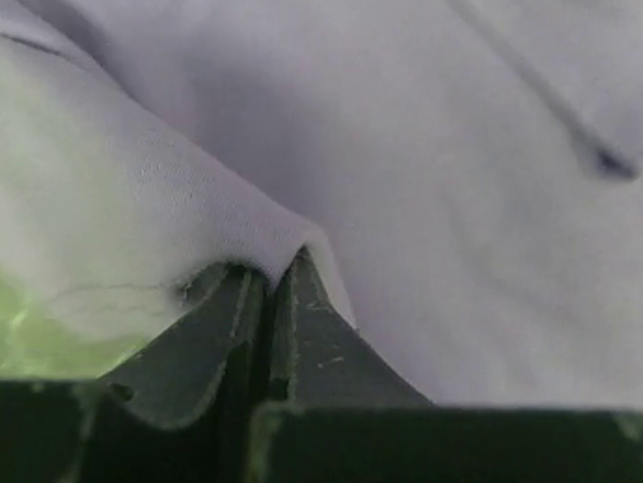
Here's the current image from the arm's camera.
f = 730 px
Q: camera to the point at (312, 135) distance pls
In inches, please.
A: ~8.7 in.
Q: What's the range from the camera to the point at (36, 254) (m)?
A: ~0.201 m.
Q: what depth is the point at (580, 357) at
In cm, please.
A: ~26.2 cm.
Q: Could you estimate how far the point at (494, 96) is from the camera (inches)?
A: ~8.7 in.
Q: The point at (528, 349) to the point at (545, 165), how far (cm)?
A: ~6.7 cm.
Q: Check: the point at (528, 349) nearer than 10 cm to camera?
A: No.
